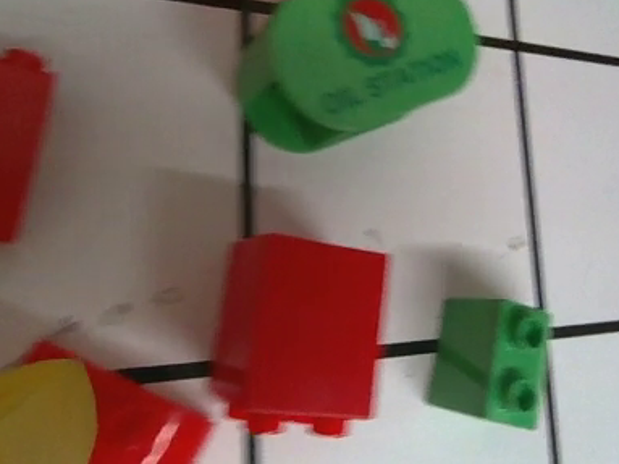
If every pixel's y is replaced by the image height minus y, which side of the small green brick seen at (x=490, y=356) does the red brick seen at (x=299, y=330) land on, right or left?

left

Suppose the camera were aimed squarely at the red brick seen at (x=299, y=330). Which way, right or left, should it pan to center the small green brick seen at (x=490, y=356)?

right

